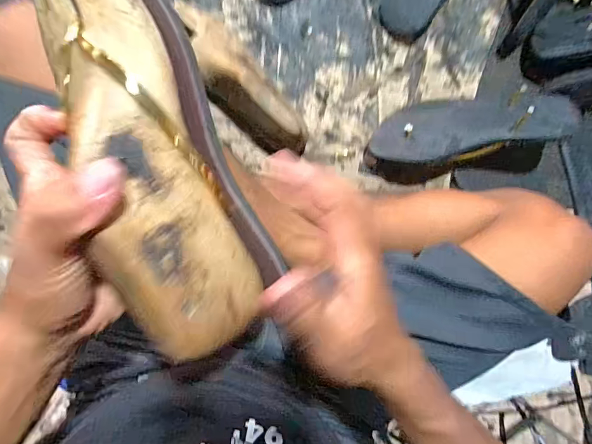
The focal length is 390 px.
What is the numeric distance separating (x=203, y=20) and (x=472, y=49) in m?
0.372

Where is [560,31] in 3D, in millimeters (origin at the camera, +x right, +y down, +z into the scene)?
(355, -255, 540)

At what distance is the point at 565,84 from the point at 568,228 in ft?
0.810

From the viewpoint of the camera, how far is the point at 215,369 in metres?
0.352

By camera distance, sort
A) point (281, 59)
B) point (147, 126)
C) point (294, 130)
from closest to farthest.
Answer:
point (147, 126) < point (294, 130) < point (281, 59)

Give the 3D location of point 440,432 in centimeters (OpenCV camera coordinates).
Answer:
(9.7, 14.2, 25.7)

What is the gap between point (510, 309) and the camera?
37.9 cm

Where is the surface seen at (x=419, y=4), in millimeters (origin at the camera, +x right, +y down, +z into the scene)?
(165, -288, 539)

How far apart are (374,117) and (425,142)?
0.090 metres

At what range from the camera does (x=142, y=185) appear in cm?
20.9

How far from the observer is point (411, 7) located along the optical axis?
544mm

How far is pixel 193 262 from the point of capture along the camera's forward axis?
0.731ft

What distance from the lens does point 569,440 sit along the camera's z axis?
24.51 inches

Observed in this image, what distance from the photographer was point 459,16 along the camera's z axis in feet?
1.863

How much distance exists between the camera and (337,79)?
1.861ft

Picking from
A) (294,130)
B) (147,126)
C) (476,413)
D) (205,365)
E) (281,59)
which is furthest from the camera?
(476,413)

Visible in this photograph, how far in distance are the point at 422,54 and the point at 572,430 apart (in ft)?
2.095

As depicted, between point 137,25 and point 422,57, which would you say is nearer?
point 137,25

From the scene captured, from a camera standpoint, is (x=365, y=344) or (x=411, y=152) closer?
(x=365, y=344)

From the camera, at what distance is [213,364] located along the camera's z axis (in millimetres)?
352

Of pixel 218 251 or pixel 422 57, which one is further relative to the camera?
pixel 422 57

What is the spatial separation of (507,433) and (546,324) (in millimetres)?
362

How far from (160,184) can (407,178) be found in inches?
17.00
